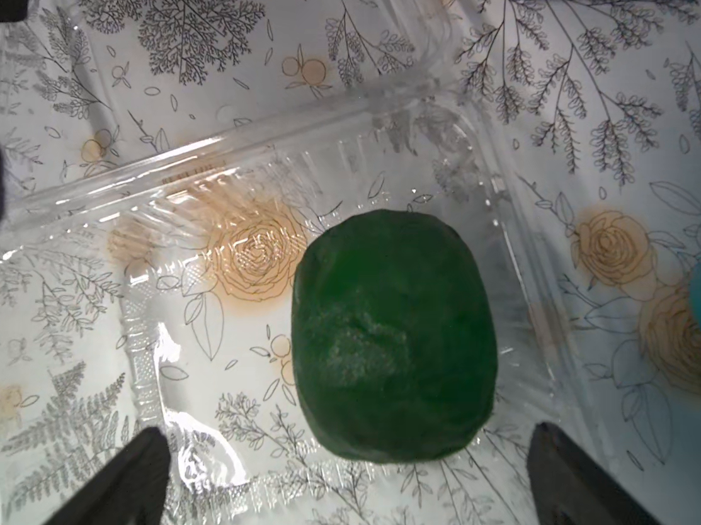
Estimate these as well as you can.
1. Tell me how much farther the gripper must advance to line up with the opened container at (61, 317). Report lengths in cm. Roughly is fine.
8 centimetres
2. Check: the opened container at (61, 317) lies to the left of the end effector?
yes
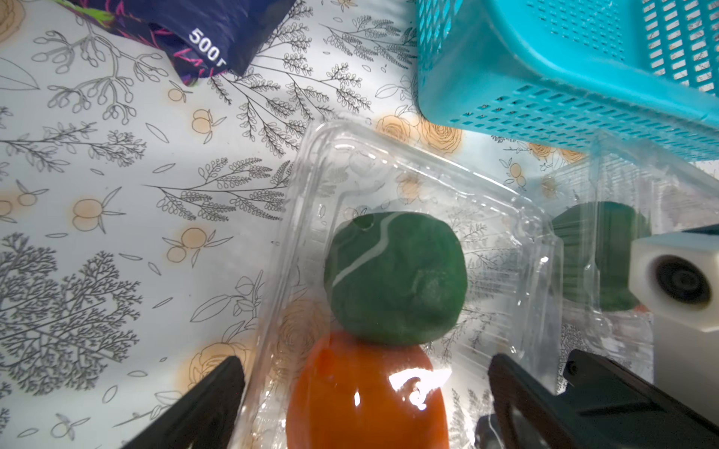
3. Tell me how much farther the gripper must advance to line up with the green fruit at (395, 278). Report lengths in cm. Roughly is fine.
2 centimetres
4. Check: the green fruit at (395, 278) lies to the left of the end effector?
no
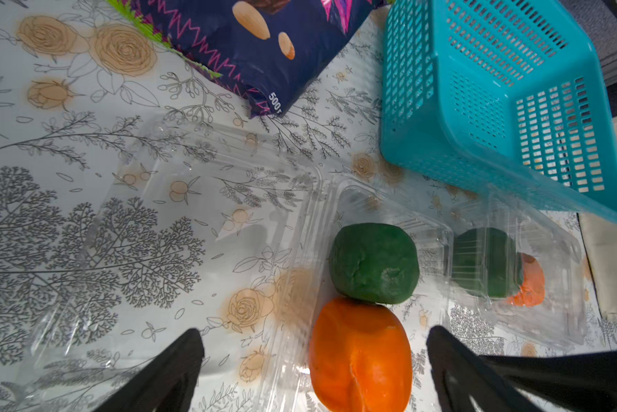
5. Tell me how much farther the gripper must advance to line up with the open container at (311, 221). Report lengths in cm. Roughly is fine.
12 centimetres
6. Check: the orange fruit at (361, 358) lies to the left of the end effector?
no
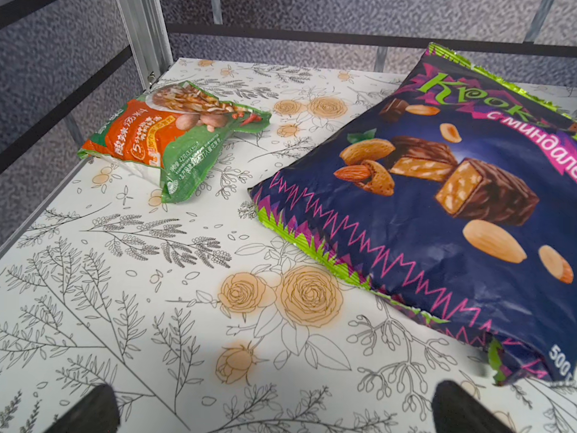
7. Tell me how much farther the gripper must advance to line up with the snack bag at (464, 224). Report lengths in cm. Roughly is fine.
8 centimetres
8. Check: the snack bag at (464, 224) lies to the left of the end effector?
no
